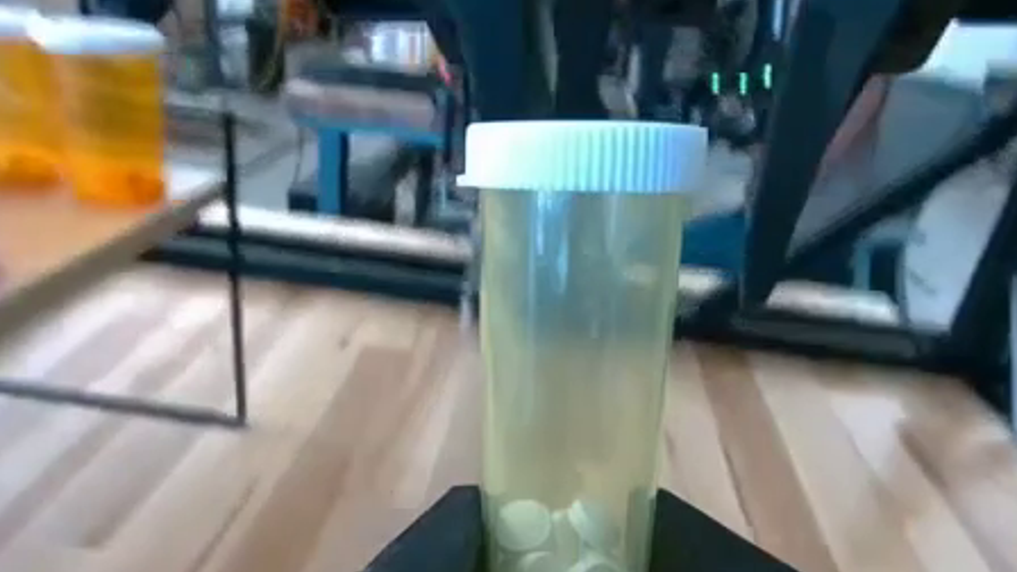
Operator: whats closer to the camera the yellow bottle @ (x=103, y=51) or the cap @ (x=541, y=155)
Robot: the cap
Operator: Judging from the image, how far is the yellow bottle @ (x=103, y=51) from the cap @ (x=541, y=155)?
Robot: 274 mm
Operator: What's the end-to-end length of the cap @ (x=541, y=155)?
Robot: 26 mm
